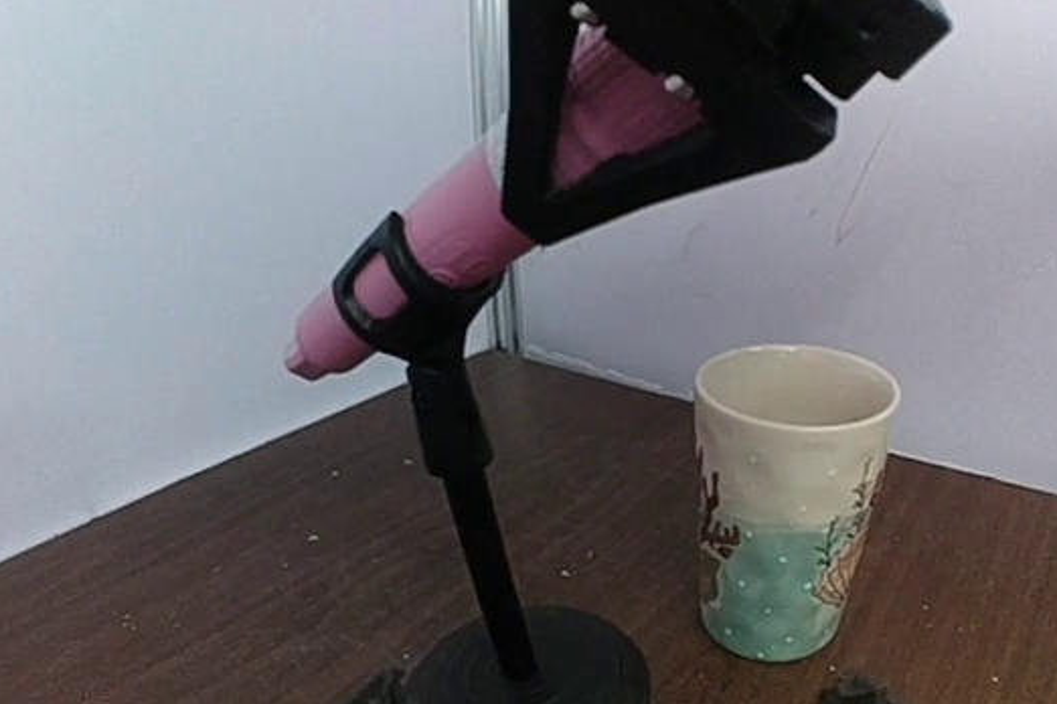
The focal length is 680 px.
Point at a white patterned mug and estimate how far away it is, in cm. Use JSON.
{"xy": [760, 488], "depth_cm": 26.8}
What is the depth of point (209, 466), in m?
0.52
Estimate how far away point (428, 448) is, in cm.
22.9
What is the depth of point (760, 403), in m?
0.34
